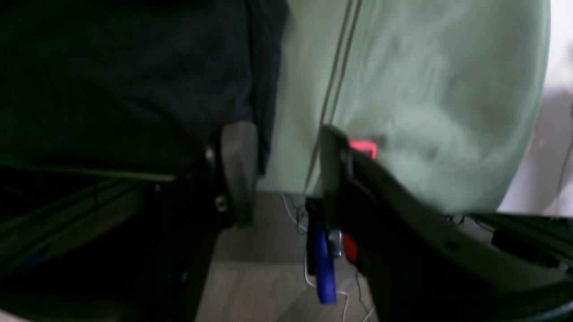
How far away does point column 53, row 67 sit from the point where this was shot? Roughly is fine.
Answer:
Roughly 15 cm.
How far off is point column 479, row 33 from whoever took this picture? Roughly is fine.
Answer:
Roughly 19 cm.
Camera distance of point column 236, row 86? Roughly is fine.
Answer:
Roughly 17 cm.
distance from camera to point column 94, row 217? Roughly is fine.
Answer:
Roughly 47 cm.
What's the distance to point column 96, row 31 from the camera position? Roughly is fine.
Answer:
Roughly 15 cm.
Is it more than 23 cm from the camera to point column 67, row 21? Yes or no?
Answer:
No.
